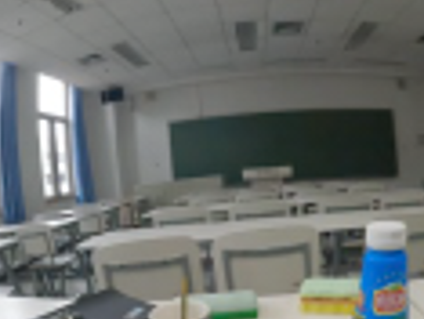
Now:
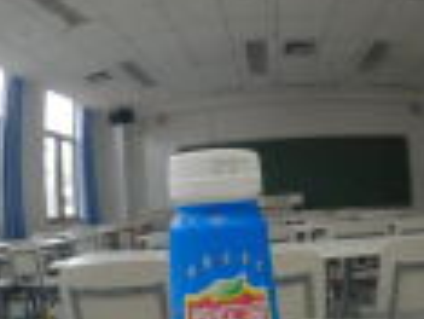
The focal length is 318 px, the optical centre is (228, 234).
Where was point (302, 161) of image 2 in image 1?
[290, 134]
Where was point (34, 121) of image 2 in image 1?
[28, 105]
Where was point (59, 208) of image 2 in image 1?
[55, 188]
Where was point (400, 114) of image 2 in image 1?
[386, 88]
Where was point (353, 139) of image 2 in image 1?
[340, 112]
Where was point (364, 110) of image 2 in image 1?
[350, 84]
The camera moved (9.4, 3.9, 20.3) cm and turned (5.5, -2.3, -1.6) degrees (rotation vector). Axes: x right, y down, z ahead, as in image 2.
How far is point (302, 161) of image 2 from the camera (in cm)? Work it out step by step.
In image 1: (290, 134)
Lens distortion: too large to triangulate
Depth by eye ≈ 546.5 cm
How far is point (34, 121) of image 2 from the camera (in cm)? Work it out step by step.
In image 1: (28, 105)
Lens distortion: too large to triangulate
Depth by eye ≈ 390.5 cm
